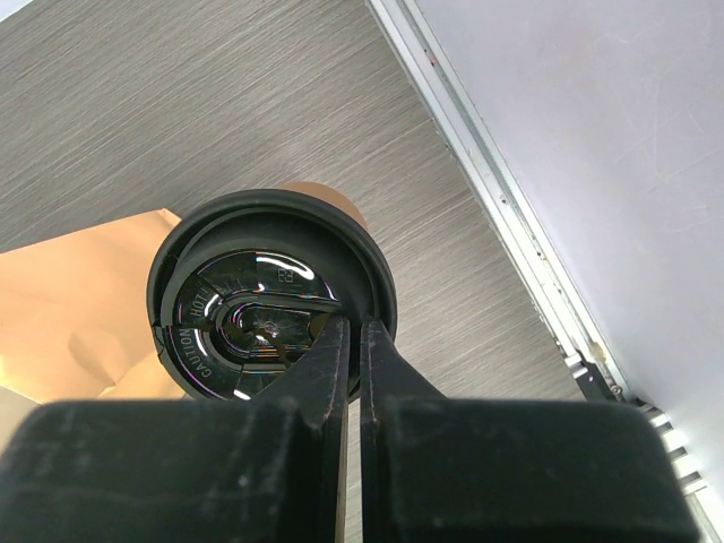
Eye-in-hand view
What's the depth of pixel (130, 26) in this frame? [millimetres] 463 mm from the camera.
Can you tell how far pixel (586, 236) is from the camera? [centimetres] I'd say 39.3 cm.
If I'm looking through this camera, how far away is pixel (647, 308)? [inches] That's 14.1 in.
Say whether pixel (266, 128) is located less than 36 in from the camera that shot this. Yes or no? Yes
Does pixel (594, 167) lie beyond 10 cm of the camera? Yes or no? Yes
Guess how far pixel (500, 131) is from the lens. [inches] Looks like 17.3 in.
